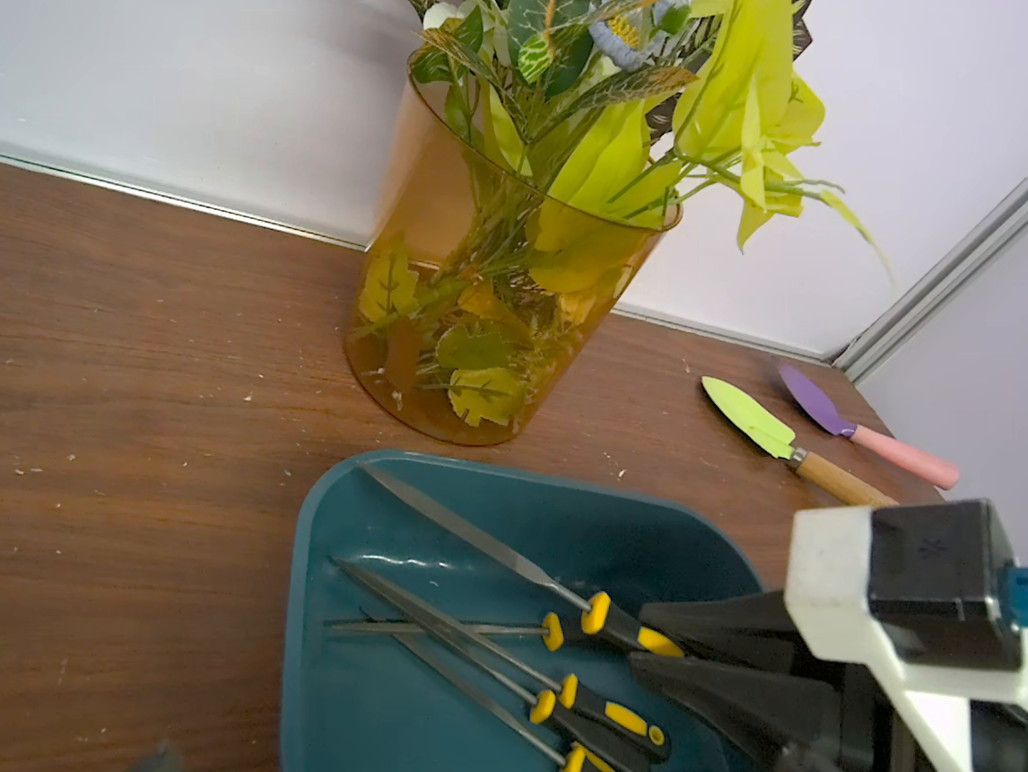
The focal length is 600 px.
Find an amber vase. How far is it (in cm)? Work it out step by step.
Pixel: (496, 276)
Endpoints: (403, 421), (528, 178)
Apparent size = sqrt((528 - 403)^2 + (421 - 178)^2) = 273 px
Actual size: about 16.3 cm
Depth = focal length * actual size / apparent size = 600 * 16.3 / 273 = 35.8 cm
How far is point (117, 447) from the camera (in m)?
0.298
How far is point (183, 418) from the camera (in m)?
0.324
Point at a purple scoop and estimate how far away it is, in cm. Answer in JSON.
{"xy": [806, 391], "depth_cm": 64.6}
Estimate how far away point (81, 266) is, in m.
0.364
